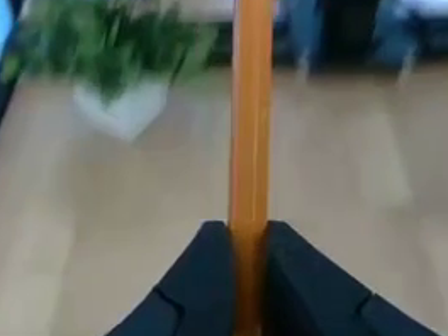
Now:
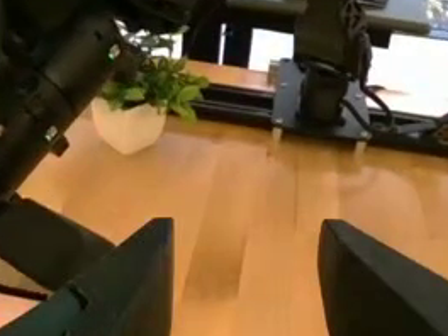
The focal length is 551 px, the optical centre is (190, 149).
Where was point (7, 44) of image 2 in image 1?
moved
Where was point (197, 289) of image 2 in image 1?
hidden
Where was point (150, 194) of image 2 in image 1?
[177, 186]
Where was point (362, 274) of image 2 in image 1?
on the gripper
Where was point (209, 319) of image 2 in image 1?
out of view
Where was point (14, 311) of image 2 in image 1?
out of view
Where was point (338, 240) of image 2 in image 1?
on the gripper
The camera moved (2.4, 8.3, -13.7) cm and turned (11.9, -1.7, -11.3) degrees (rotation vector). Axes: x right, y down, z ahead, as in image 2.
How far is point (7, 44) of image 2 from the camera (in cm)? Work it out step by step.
In image 1: it moved, so can't triangulate
Estimated depth ≈ 26.6 cm
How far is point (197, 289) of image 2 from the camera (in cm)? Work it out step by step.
In image 1: hidden, so can't triangulate
Estimated depth ≈ 49.1 cm
